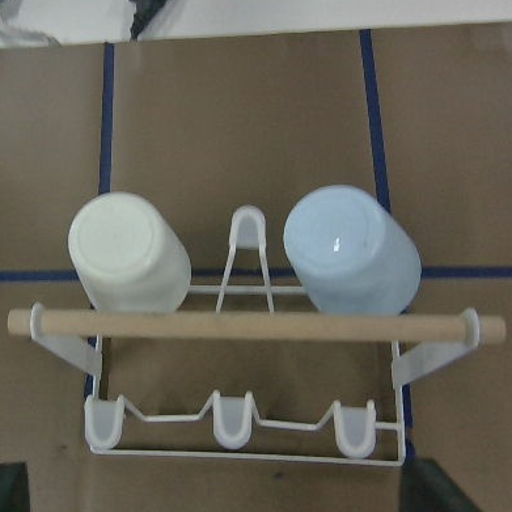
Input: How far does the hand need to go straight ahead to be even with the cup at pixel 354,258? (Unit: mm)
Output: Around 177 millimetres to go.
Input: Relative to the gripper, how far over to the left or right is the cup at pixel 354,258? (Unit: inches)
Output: Roughly 3.5 inches right.
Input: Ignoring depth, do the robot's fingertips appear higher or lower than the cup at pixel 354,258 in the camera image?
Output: In the camera image, the robot's fingertips appear lower than the cup at pixel 354,258.
